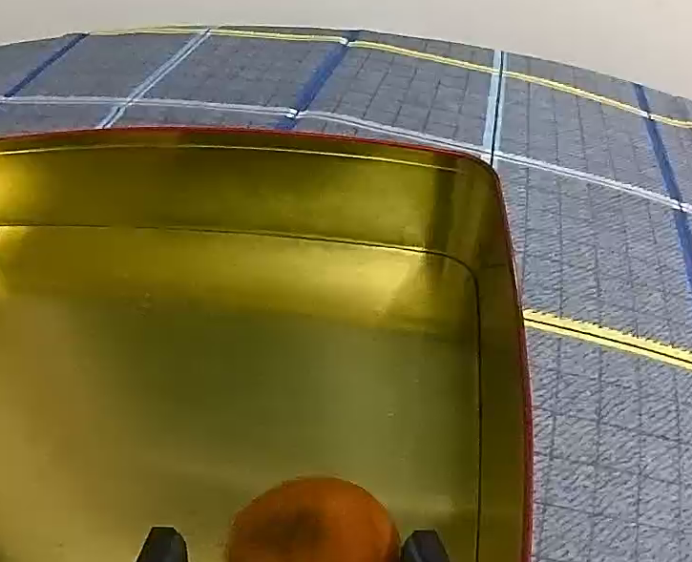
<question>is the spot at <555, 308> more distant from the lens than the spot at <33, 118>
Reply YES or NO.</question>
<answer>NO</answer>
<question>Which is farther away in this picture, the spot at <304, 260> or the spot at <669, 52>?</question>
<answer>spot at <669, 52></answer>
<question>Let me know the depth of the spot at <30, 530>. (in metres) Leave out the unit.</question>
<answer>0.143</answer>
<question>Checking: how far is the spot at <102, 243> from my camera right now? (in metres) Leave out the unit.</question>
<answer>0.228</answer>
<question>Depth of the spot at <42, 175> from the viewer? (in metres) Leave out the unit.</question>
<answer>0.216</answer>
